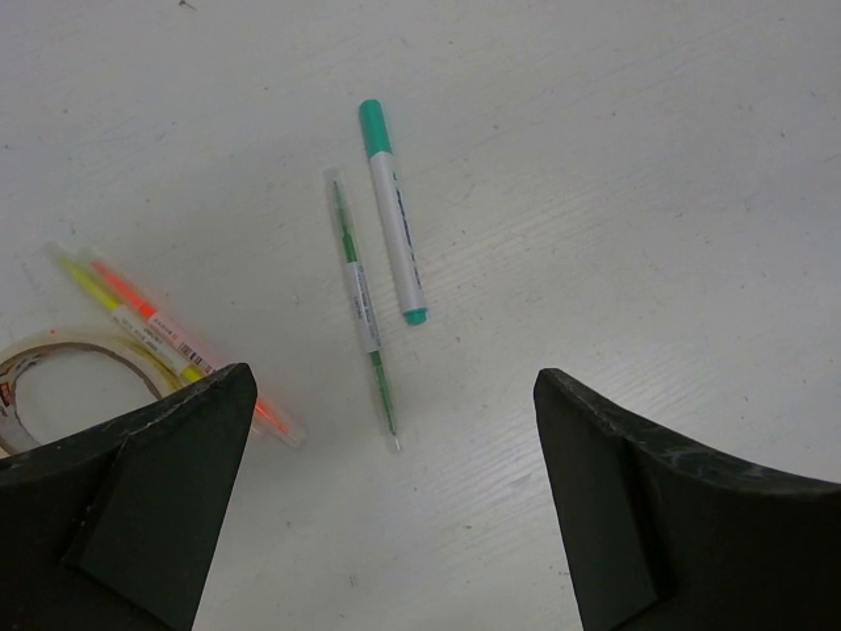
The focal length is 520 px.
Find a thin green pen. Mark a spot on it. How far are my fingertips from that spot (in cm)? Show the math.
Where the fingertips would meet: at (392, 378), depth ≈ 14.9 cm
Thin green pen: at (360, 296), depth ≈ 27.6 cm
Forward = object depth - fingertip depth = 27.6 - 14.9 = 12.7 cm
Right of the fingertips ≈ -2.1 cm
Down from the fingertips ≈ -3.0 cm
Total distance = √(forward² + right² + down²) = √(12.7² + (-2.1)² + (-3.0)²) = 13.2 cm
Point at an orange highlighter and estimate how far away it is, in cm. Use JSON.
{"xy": [162, 322], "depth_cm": 27.1}
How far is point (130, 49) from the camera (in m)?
0.285
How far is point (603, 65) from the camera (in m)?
0.291
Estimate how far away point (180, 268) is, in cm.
27.8
